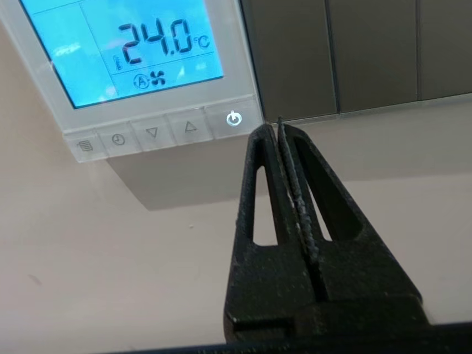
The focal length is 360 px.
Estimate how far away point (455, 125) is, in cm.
14.8
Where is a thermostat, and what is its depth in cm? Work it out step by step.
Location: (122, 23)
Opposite edges: (22, 60), (242, 22)
Size in the image = sqrt((242 - 22)^2 + (60 - 22)^2) = 223 px
True size ≈ 8.3 cm
Depth = focal length * true size / size in the image = 360 * 8.3 / 223 = 13.4 cm
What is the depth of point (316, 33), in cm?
12.0
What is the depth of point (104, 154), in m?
0.15
